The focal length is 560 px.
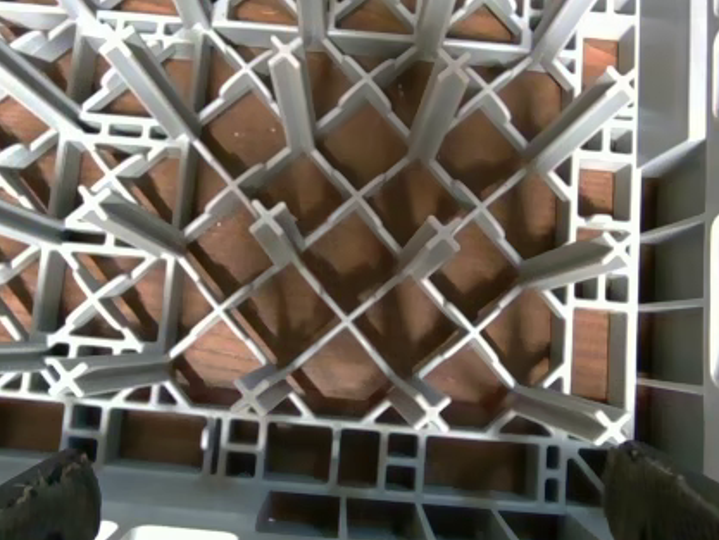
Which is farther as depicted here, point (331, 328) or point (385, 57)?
point (385, 57)

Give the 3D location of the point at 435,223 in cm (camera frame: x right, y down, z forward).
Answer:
(2.3, -1.4, 17.4)

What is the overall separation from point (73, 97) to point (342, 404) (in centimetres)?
18.8

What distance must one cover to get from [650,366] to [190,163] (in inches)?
8.90

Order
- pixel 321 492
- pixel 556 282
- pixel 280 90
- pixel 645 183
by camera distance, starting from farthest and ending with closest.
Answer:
pixel 645 183 > pixel 321 492 > pixel 556 282 > pixel 280 90

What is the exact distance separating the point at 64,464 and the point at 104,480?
161mm

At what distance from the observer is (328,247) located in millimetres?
257

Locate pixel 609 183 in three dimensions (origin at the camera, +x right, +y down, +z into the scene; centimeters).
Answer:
(11.6, -4.0, 26.3)

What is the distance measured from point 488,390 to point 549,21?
161 millimetres

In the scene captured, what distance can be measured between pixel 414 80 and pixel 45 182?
7.08 inches

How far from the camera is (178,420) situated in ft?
0.81

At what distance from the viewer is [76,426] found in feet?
0.77

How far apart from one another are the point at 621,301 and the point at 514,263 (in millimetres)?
50

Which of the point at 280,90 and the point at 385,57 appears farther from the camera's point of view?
the point at 385,57

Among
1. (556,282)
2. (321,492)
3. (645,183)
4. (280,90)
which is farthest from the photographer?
(645,183)

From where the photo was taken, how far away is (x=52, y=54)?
26.2 cm

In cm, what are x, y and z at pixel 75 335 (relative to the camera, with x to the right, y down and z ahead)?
(-12.5, 2.9, 24.1)

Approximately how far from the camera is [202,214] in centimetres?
25.7

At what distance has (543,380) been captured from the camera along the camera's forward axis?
25.0cm

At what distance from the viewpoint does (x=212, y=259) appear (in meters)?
0.26

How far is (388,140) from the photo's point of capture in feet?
0.86

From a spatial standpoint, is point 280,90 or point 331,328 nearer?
point 280,90

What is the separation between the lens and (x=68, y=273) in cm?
25.1
